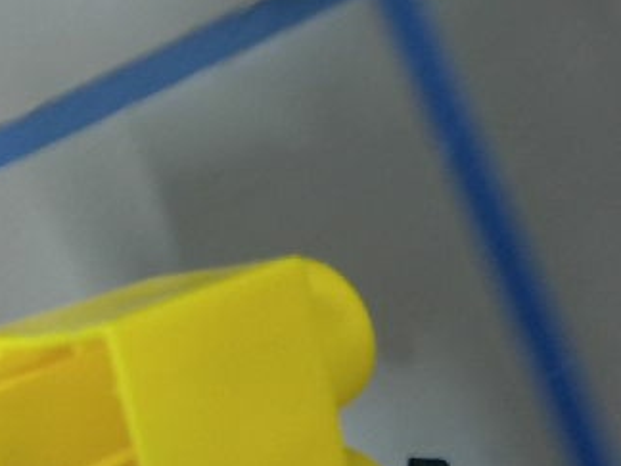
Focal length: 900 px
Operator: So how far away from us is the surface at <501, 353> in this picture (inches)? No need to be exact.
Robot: 9 in
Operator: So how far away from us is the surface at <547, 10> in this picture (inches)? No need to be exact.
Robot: 9 in
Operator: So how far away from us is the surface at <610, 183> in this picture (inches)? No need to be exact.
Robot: 9 in
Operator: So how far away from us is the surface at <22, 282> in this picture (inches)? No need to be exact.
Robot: 9 in
